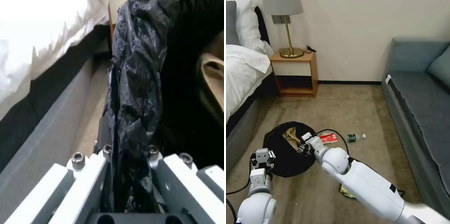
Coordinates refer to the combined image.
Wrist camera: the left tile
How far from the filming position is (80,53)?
2.706 ft

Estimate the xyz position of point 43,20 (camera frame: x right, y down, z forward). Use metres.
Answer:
(-0.219, -0.220, 0.480)

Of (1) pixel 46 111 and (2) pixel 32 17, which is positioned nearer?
(2) pixel 32 17

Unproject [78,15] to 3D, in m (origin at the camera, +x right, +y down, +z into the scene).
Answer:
(-0.148, -0.321, 0.670)

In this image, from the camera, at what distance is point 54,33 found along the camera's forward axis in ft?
1.707

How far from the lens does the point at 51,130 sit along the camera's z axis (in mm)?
561

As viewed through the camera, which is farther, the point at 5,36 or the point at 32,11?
the point at 32,11

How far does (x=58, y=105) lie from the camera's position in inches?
24.56

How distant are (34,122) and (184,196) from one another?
0.539 metres

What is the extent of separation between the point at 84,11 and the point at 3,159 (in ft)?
1.865

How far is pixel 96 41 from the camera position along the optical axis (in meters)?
1.013

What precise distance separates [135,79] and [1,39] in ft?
1.250

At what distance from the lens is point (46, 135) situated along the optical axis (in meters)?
0.534

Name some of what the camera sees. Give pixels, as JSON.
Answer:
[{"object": "liner", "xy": [133, 93]}]

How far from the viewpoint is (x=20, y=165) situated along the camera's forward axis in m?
0.441

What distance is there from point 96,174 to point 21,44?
0.418m

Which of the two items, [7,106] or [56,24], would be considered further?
[56,24]

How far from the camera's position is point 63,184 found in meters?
0.080
